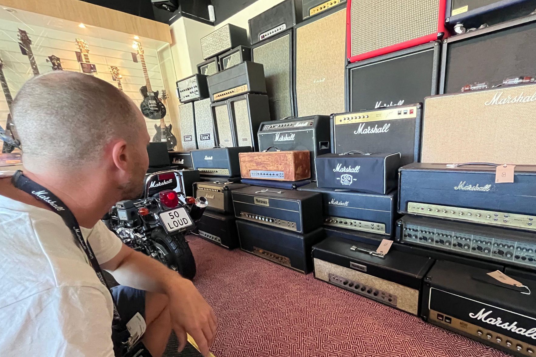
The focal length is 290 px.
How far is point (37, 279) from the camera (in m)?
0.566
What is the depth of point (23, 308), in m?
0.552
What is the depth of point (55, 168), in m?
0.695
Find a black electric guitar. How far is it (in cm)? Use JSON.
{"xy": [147, 91], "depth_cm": 348.6}
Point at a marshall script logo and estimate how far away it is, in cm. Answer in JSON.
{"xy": [506, 325], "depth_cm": 105.1}
